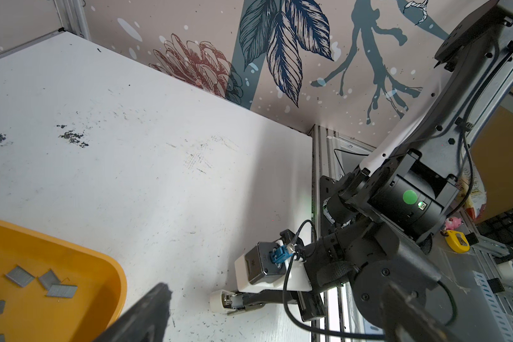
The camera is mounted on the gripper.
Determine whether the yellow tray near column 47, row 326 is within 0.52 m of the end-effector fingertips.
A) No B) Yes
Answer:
B)
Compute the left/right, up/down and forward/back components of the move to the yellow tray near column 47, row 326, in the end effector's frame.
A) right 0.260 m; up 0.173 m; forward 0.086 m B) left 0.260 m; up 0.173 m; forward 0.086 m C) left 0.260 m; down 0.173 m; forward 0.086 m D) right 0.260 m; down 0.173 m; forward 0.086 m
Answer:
C)
